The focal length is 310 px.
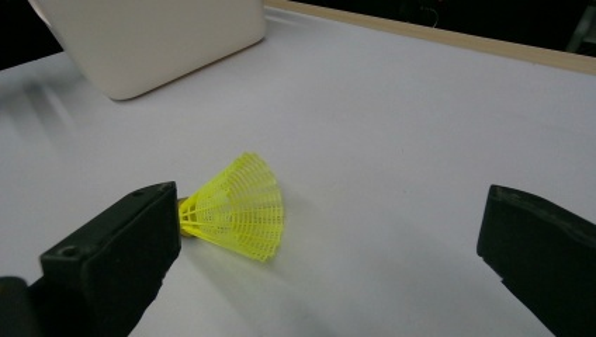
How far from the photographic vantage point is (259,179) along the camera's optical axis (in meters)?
0.21

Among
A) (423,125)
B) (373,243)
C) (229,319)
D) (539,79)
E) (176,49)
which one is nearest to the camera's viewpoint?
(229,319)

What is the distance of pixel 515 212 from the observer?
2.90 inches

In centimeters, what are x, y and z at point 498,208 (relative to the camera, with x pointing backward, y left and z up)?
(-7.7, -5.1, -1.0)

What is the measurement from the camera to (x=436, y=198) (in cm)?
20.8

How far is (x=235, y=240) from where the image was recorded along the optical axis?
165mm

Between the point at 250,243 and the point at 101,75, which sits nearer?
the point at 250,243

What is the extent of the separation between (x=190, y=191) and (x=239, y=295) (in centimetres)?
10.1

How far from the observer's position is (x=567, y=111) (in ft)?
0.84

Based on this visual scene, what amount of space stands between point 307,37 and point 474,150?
304 mm

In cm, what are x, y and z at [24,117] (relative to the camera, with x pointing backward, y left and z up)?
(-36.8, 33.1, 6.2)

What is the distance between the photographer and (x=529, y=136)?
24.0cm

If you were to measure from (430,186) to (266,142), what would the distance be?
14.2 centimetres

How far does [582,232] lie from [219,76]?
0.38 m

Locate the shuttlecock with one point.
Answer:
(239, 208)

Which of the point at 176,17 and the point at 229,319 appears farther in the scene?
the point at 176,17

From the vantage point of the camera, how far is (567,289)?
0.06 metres

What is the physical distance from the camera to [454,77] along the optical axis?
0.32m
